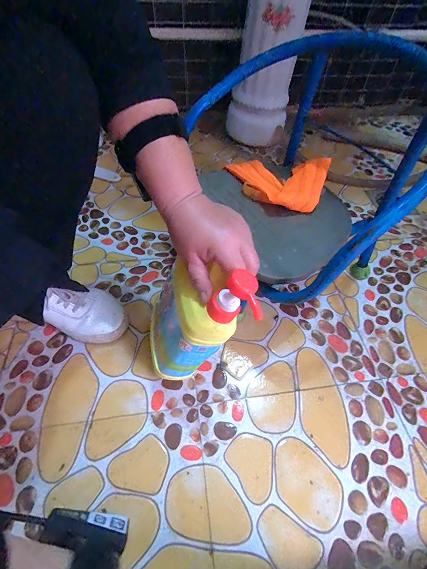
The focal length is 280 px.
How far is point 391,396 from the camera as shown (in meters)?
0.435

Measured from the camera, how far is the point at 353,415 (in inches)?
16.40

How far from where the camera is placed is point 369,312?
52.6cm

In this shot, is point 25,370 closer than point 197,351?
No

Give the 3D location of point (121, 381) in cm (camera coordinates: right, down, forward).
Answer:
(-14.4, 15.1, 43.1)

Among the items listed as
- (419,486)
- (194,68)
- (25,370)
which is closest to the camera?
(419,486)

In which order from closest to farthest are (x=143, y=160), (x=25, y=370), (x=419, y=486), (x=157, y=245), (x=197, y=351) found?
(x=143, y=160), (x=197, y=351), (x=419, y=486), (x=25, y=370), (x=157, y=245)

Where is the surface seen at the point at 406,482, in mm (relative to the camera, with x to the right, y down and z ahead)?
(258, 264, 368)

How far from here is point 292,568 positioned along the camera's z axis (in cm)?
31.4

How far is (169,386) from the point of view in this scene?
43.0 centimetres

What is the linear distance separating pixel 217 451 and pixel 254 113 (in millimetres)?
827

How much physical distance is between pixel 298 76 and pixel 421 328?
81.3 centimetres

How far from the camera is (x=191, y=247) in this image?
0.291 meters

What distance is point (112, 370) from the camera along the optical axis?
0.441 meters

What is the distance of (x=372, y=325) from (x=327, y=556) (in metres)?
0.346

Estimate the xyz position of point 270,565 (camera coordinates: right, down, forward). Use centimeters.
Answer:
(6.5, 32.1, 31.5)

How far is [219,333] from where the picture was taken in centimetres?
30.0

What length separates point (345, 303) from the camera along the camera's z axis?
0.534m

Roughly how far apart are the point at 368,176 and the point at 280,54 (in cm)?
45.7

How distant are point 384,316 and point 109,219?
0.617 m

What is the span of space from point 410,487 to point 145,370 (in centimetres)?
39.9

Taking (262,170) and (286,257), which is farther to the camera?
(262,170)

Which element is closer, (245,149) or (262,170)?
(262,170)
